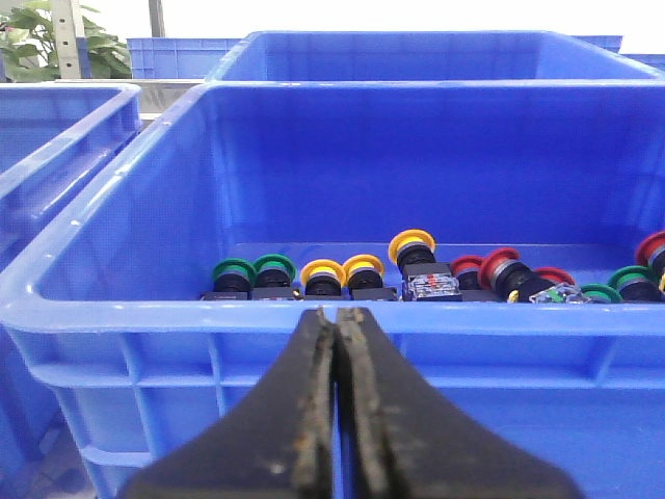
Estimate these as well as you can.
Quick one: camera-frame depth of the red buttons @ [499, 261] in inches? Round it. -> 16 inches
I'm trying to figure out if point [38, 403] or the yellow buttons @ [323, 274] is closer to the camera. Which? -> Point [38, 403]
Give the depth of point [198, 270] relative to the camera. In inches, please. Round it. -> 16 inches
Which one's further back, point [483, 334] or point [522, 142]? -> Point [522, 142]
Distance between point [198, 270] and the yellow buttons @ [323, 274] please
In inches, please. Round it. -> 4 inches
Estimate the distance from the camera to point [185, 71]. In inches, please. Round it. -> 55 inches
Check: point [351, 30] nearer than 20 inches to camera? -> No
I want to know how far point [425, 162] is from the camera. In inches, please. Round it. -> 18 inches
